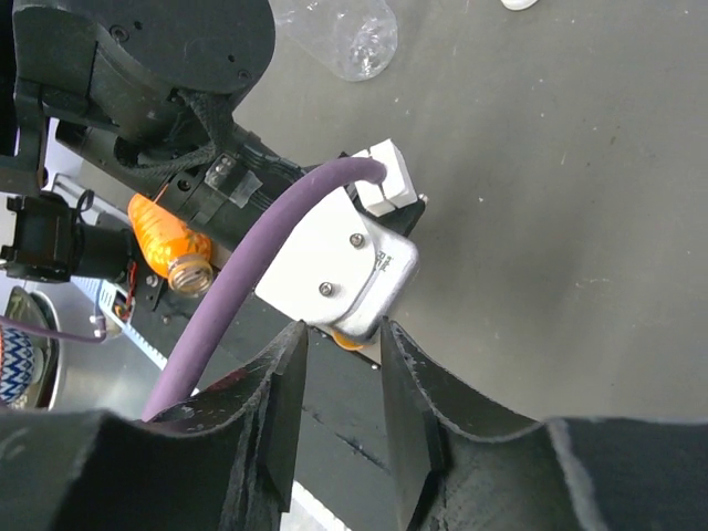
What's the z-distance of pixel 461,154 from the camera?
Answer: Somewhere near 11.8 in.
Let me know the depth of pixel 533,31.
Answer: About 11.1 in.
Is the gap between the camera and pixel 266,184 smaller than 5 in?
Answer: no
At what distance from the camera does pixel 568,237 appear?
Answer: It's 10.0 in away.
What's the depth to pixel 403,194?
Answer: About 6.0 in.
